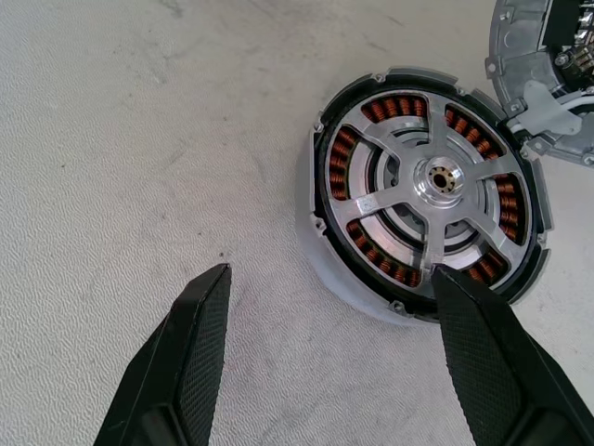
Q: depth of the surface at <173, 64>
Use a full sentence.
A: The distance between the lens and the surface at <173, 64> is 14.5cm.
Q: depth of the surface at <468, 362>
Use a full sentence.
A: The distance between the lens and the surface at <468, 362> is 8.0cm.
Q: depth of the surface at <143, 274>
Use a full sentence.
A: The distance between the lens and the surface at <143, 274> is 12.1cm.
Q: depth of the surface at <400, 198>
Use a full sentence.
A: The distance between the lens and the surface at <400, 198> is 11.8cm.
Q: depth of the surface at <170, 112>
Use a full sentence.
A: The distance between the lens and the surface at <170, 112> is 13.9cm.
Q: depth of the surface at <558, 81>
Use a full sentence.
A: The distance between the lens and the surface at <558, 81> is 11.8cm.
